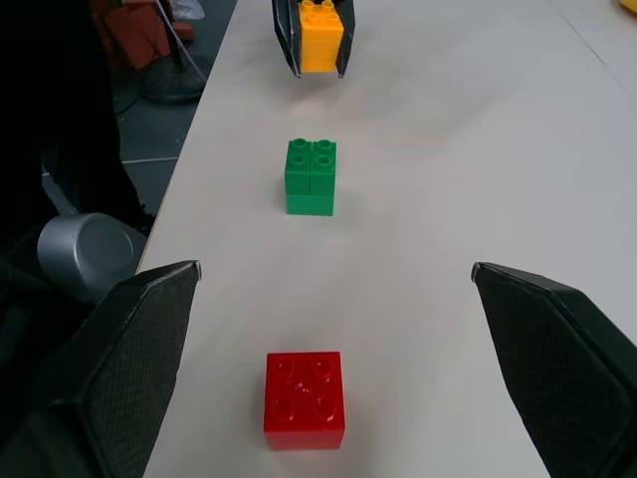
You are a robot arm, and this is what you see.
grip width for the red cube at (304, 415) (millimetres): 30
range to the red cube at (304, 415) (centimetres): 14
